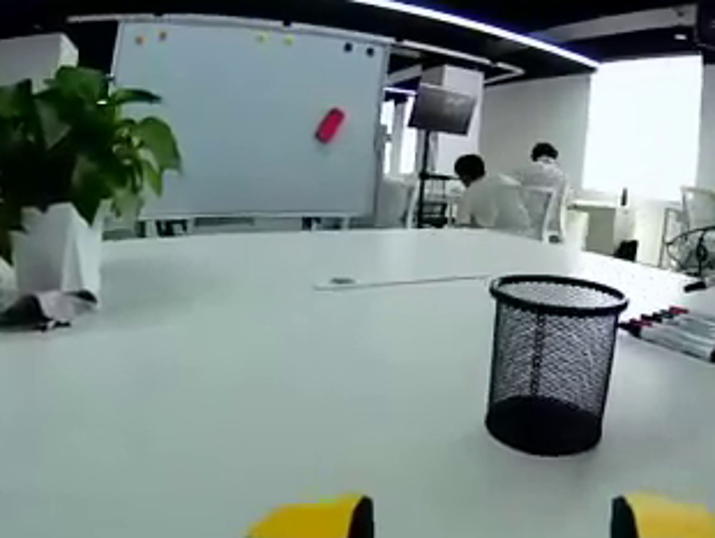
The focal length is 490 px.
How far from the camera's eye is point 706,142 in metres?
4.076

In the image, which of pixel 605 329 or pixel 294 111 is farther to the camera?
pixel 294 111

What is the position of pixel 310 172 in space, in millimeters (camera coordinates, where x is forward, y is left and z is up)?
(1530, 157, 304)

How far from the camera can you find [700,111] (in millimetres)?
4125

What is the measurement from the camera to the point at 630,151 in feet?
15.982

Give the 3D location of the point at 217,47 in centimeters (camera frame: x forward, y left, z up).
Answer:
(133.6, 45.6, 65.8)

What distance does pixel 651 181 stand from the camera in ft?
15.235

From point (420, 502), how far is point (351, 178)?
1411mm

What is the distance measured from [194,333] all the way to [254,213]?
103.9 cm

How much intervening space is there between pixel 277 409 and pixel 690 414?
0.318 meters

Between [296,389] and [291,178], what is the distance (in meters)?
1.209

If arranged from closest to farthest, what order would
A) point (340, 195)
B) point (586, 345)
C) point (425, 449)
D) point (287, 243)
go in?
1. point (586, 345)
2. point (425, 449)
3. point (287, 243)
4. point (340, 195)

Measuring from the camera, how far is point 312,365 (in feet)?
1.378

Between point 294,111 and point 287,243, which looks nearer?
point 287,243

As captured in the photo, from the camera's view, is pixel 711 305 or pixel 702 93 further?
pixel 702 93

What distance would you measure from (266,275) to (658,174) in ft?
17.148

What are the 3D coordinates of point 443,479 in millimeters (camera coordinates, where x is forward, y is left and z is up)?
(258, -45, -120)

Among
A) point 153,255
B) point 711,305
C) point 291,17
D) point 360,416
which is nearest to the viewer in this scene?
point 360,416

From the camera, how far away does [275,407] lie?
34.4 cm

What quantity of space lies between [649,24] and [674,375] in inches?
205.63

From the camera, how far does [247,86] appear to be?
1397 millimetres

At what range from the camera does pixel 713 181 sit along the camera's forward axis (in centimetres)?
402.2

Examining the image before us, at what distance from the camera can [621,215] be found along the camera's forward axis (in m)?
4.355
